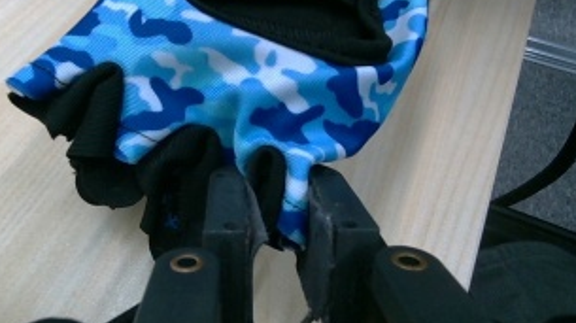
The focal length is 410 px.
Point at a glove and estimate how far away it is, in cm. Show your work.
Location: (244, 42)
Edges: (12, 94), (397, 94)
Size in the image = 397 - 12 = 385 px
Actual size ≈ 8.6 cm
Distance from the camera = focal length · actual size / size in the image = 410 · 8.6 / 385 = 9.2 cm
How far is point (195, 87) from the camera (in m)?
0.09
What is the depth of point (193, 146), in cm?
9.2
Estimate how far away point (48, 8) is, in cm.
19.2
